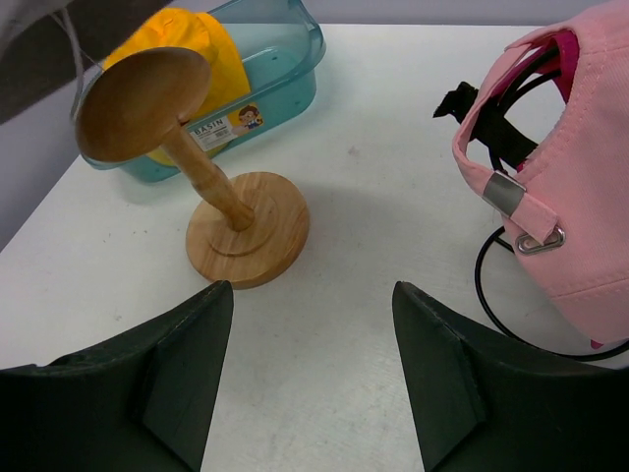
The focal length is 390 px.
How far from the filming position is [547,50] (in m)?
0.20

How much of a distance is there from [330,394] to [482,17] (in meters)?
0.55

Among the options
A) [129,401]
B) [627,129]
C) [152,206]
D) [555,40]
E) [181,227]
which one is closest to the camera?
[129,401]

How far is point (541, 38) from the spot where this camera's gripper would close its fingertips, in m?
0.19

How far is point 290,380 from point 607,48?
1.112 feet

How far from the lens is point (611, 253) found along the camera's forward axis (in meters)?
0.17

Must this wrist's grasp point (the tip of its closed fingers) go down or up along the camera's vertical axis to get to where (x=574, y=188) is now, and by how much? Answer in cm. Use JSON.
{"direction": "up", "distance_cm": 4.0}

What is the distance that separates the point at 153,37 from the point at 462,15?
44.0 cm

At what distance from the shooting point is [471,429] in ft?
0.24

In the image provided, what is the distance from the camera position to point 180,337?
9.3 centimetres

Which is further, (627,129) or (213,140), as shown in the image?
(213,140)

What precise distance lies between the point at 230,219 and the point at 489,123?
0.29 metres

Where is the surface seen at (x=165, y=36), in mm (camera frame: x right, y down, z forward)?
(-195, -263, 509)

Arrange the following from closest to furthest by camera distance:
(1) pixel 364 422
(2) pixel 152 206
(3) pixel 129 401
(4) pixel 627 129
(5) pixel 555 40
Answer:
(3) pixel 129 401
(4) pixel 627 129
(5) pixel 555 40
(1) pixel 364 422
(2) pixel 152 206

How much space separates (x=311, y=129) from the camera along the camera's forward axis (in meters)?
0.54

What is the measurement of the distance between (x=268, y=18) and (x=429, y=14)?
9.86 inches

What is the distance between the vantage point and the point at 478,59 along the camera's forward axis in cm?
51.7

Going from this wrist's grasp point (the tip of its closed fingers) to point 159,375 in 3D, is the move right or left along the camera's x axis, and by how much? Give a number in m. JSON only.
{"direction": "left", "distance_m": 0.030}

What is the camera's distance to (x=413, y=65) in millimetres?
548

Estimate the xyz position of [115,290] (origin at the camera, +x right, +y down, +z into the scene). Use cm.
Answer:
(-25.2, 7.1, 49.3)

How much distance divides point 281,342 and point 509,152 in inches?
10.88

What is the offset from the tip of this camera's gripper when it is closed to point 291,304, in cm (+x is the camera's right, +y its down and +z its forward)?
(-2.0, 5.6, 26.6)

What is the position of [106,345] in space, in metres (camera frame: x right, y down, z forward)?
(-0.046, 0.025, 0.085)

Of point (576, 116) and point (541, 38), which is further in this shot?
point (541, 38)

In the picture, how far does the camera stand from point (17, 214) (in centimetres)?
64.6

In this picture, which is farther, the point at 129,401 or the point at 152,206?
the point at 152,206

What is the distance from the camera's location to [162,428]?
0.08m
